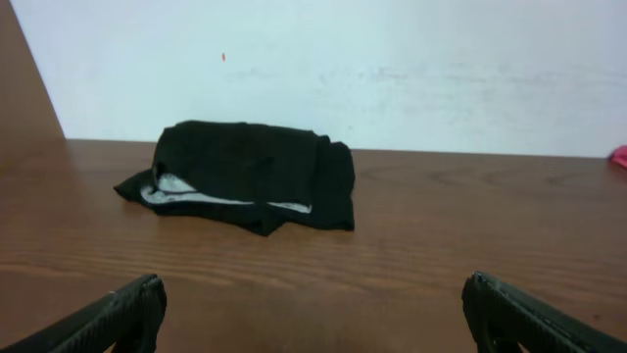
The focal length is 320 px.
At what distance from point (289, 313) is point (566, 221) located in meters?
0.399

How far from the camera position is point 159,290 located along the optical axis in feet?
0.303

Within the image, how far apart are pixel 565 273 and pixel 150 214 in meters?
0.509

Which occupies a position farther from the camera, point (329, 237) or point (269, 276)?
point (329, 237)

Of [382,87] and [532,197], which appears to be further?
[382,87]

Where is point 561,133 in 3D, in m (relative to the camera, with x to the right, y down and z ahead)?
(0.464, -0.082, 0.595)

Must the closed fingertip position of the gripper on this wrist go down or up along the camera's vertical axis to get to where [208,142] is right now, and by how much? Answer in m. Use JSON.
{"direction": "up", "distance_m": 0.088}

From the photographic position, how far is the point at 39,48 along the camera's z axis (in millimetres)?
566

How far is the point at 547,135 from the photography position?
59.9 cm

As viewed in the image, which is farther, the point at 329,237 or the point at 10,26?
the point at 10,26

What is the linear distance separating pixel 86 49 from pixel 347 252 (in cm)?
58.1

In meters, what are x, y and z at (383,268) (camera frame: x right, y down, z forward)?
(0.073, 0.100, 0.350)

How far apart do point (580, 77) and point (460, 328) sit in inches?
20.51

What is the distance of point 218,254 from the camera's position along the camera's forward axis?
1.193 feet

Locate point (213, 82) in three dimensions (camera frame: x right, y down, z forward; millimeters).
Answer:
(-189, -172, 578)

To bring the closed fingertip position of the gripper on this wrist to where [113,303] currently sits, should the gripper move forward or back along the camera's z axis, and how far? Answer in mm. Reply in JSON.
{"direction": "back", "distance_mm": 24}

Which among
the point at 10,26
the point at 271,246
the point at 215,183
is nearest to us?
the point at 271,246

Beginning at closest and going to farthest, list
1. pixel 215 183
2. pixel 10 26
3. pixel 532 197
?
pixel 215 183
pixel 532 197
pixel 10 26

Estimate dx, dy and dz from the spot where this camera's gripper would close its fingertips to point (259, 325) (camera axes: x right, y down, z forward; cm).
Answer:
(-5.1, 9.9, 19.1)

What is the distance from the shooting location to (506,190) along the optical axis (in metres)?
0.500

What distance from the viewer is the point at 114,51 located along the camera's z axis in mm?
562

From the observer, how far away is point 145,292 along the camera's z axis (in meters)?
0.084

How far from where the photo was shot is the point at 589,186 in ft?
1.686

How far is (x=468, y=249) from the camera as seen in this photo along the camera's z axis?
0.380m

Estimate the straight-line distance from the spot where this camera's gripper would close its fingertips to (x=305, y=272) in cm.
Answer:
25.7

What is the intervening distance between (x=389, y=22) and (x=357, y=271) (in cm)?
40.3

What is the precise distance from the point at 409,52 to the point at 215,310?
0.486m
